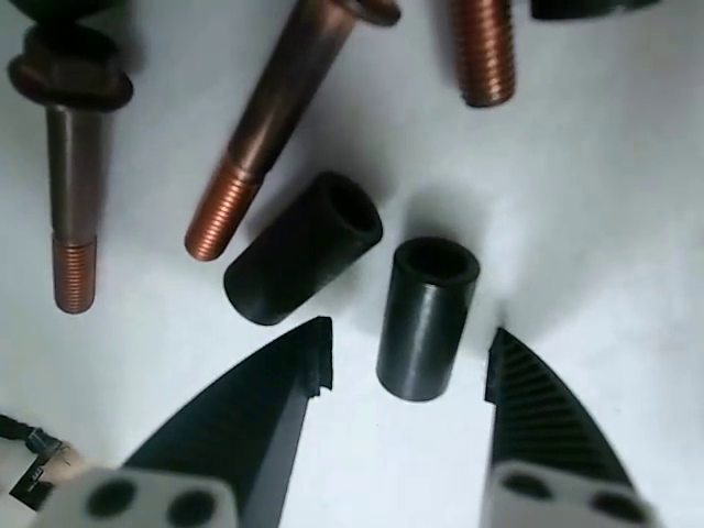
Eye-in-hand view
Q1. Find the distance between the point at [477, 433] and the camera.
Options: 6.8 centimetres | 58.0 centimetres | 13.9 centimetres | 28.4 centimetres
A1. 13.9 centimetres

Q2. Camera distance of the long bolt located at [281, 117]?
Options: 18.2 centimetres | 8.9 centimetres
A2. 8.9 centimetres

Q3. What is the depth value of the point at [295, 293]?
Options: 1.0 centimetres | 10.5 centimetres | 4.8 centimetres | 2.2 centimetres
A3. 10.5 centimetres

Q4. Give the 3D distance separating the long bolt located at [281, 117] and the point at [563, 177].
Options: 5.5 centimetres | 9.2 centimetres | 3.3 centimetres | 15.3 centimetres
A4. 5.5 centimetres

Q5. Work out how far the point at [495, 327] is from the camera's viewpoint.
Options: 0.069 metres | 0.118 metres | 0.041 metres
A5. 0.118 metres

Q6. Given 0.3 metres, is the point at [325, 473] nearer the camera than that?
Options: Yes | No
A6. Yes

